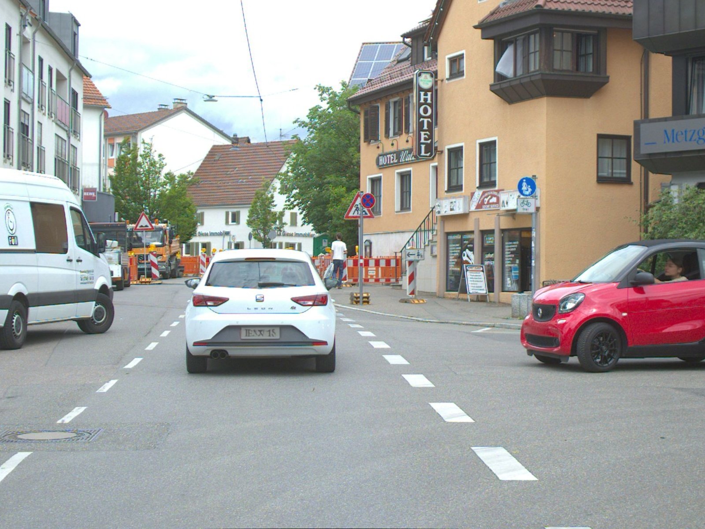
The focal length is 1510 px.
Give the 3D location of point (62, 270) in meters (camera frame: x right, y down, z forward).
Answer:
(-4.40, 0.09, 22.81)

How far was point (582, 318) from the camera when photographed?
693 inches

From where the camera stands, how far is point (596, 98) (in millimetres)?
39859

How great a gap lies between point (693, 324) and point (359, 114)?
170 feet

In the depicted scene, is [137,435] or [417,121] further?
[417,121]

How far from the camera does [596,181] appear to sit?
39837 mm

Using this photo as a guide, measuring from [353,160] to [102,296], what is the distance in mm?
47667

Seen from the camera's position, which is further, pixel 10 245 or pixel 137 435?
pixel 10 245

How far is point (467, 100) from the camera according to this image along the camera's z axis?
4448 centimetres

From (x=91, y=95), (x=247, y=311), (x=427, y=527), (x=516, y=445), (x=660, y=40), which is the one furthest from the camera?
(x=91, y=95)

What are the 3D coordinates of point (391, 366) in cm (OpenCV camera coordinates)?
(48, 125, 1860)

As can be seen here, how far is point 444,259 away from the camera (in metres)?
49.3

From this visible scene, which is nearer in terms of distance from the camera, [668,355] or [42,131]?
[668,355]

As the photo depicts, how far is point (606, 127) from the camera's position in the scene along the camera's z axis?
39.9 metres

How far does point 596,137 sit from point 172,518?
32.6m

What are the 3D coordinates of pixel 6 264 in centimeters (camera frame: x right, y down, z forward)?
(-481, 0, 2086)

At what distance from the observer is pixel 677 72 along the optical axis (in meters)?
40.5

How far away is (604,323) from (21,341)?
846cm

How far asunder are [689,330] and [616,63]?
75.8 feet

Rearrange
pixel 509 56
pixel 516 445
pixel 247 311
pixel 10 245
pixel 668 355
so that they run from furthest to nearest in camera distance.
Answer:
pixel 509 56 → pixel 10 245 → pixel 668 355 → pixel 247 311 → pixel 516 445

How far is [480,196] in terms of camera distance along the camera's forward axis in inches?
1713

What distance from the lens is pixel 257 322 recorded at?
16404 millimetres

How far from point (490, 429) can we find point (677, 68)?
1176 inches
